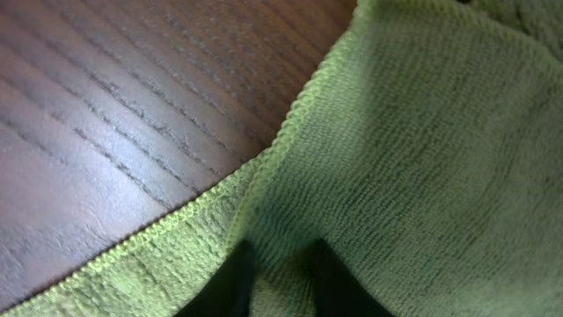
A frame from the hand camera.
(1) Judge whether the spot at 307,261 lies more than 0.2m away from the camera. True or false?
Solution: false
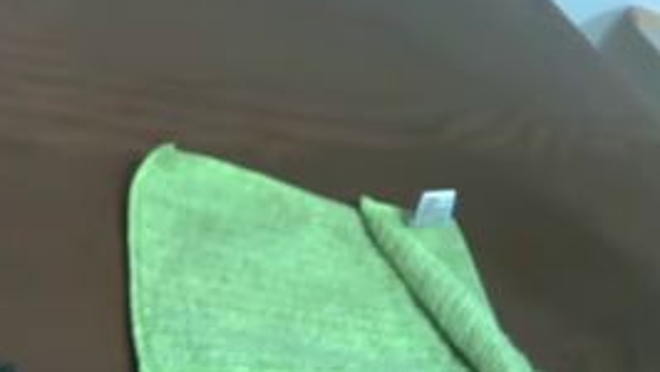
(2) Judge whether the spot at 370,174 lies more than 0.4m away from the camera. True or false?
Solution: true
